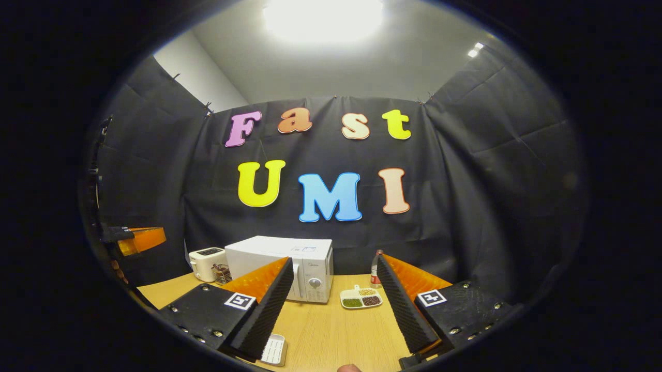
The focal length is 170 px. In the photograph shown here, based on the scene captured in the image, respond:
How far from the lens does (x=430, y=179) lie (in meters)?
0.888

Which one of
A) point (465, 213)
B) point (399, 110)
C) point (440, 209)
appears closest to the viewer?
point (465, 213)

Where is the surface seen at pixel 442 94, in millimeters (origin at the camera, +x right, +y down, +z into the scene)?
(751, -735, 772)

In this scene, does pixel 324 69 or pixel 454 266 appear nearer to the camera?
pixel 454 266

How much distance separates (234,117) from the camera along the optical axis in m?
1.041

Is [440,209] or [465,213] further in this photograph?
[440,209]

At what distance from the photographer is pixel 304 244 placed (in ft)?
2.227

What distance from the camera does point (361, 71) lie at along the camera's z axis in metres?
1.711

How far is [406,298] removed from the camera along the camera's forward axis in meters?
0.072

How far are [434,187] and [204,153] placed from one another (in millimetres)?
1621

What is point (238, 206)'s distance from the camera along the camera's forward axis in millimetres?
890

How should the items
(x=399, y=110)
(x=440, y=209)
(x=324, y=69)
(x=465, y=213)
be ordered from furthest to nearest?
1. (x=324, y=69)
2. (x=399, y=110)
3. (x=440, y=209)
4. (x=465, y=213)

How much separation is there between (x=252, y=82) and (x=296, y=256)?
2751 millimetres

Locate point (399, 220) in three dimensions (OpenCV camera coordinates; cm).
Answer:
(37.5, 20.0, 86.9)

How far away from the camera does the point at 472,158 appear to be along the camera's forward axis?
0.623 metres

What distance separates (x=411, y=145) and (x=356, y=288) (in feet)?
3.217

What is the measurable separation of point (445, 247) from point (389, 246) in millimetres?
349

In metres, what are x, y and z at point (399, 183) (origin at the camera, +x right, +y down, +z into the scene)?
(0.394, -0.040, 0.919)

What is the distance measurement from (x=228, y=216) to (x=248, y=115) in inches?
33.27

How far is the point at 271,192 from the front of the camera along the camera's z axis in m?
0.910

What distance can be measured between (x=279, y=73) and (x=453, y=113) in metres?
2.304

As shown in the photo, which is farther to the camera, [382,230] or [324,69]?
[324,69]

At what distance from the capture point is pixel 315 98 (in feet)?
3.573
